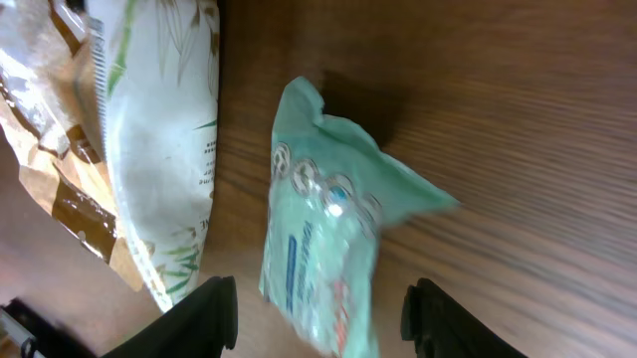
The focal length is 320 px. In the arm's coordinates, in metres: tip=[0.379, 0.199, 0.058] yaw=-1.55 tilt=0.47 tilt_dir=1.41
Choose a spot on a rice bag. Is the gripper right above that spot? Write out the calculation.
Rice bag: at (345, 192)
Where the gripper would land: (379, 211)
Gap right in the picture ~ -0.002 m
Gap up in the picture ~ 0.024 m
Picture right, in the arm's axes = (cos(yaw), sin(yaw)) = (cos(-1.55), sin(-1.55)) = (0.021, -1.000)
Picture up, in the arm's axes = (-sin(yaw), cos(yaw)) = (1.000, 0.021)
Move = gap right * picture right + gap up * picture up = -0.002 * (0.021, -1.000) + 0.024 * (1.000, 0.021) = (0.024, 0.003) m
Target = tip + move = (0.379, 0.199) + (0.024, 0.003) = (0.403, 0.202) m
Distance to move = sqrt(0.024**2 + 0.003**2) = 0.024 m
Lined up (within 0.02 m)? 0.024 >= 0.02, so no
